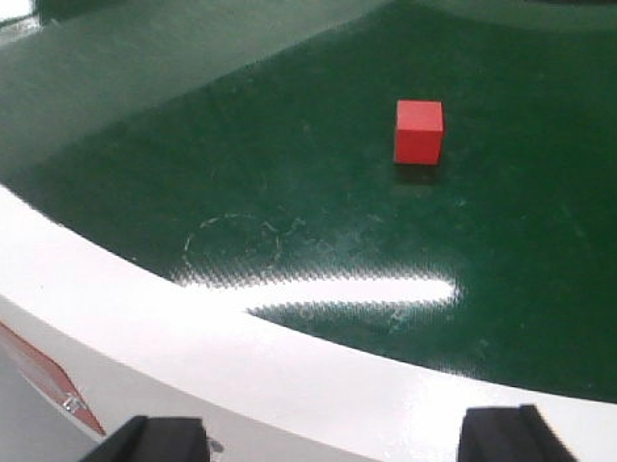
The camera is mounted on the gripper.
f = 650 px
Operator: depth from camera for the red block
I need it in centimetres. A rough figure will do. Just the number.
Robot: 50
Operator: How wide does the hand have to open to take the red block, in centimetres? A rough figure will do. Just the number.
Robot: 4
